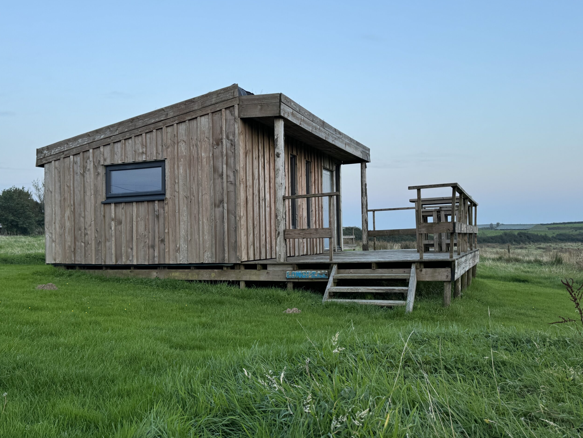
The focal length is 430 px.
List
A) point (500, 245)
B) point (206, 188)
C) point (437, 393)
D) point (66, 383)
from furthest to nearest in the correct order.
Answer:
1. point (500, 245)
2. point (206, 188)
3. point (66, 383)
4. point (437, 393)

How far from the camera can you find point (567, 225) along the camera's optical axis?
79488mm

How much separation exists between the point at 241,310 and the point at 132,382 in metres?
3.42

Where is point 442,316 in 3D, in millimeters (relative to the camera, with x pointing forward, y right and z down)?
(6285, 2192, 1423)

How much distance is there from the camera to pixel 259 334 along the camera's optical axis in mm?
4780

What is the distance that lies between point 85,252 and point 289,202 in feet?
16.6

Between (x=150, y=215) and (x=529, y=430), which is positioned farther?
(x=150, y=215)

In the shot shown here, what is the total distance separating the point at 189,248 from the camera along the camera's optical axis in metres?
9.01

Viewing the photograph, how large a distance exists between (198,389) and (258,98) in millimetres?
6599

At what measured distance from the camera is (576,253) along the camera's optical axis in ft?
66.7

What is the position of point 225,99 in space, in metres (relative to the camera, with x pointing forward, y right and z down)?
(8.55, -1.30, -2.36)

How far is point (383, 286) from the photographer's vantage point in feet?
28.3

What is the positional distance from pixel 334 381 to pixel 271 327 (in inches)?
119

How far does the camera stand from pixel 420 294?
27.2ft

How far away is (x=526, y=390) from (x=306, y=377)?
1.29 metres

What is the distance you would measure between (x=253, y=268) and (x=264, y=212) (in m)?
1.32

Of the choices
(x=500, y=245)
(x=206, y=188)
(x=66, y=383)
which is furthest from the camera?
(x=500, y=245)

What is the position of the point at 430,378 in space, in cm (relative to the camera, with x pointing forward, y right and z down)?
(262, 85, 97)

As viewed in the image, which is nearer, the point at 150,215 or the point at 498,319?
the point at 498,319

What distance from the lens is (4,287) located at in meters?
8.30

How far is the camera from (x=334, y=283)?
7880 millimetres

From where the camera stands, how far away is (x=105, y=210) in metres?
10.1
